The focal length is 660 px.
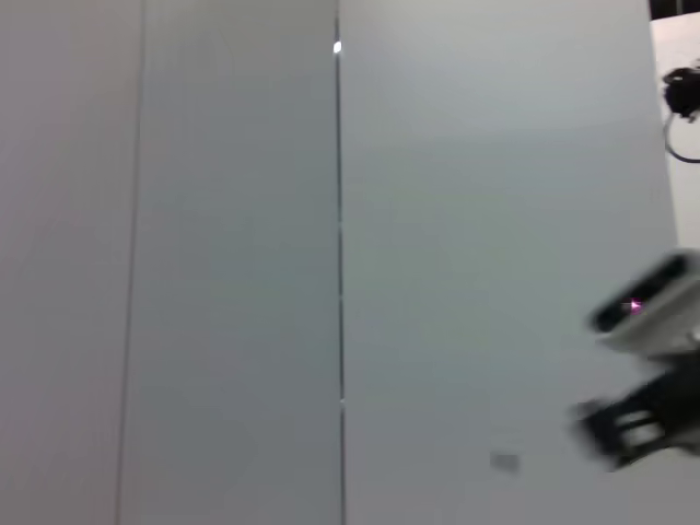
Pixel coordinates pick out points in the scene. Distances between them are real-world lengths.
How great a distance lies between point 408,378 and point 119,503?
1.273ft

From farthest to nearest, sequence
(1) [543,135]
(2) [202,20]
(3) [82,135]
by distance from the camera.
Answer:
(1) [543,135], (2) [202,20], (3) [82,135]

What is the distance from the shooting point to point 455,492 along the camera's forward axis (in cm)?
79.1

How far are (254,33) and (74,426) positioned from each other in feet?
1.63

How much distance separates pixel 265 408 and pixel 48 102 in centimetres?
37.8

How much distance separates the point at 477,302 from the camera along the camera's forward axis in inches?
32.09

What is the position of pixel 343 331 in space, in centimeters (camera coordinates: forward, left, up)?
(87.7, -0.2, -8.8)

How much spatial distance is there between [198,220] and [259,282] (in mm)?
111

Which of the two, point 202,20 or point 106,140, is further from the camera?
point 202,20

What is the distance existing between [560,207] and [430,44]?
0.29m

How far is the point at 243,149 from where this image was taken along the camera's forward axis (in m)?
0.76

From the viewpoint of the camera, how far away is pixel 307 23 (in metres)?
0.90

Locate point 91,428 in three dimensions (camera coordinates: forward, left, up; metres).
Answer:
(0.542, 0.203, -0.132)

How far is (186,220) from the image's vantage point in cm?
66.5

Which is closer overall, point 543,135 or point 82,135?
point 82,135

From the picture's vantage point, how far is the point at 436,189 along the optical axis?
0.86m

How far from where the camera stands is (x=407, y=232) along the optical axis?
2.841 ft

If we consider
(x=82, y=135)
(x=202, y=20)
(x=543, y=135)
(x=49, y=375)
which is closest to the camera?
(x=49, y=375)

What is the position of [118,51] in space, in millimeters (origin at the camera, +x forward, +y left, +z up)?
(614, 205, 195)

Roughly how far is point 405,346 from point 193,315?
29.8cm

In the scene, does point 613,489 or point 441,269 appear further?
point 441,269

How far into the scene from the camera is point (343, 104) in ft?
3.07

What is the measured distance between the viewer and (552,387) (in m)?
0.77
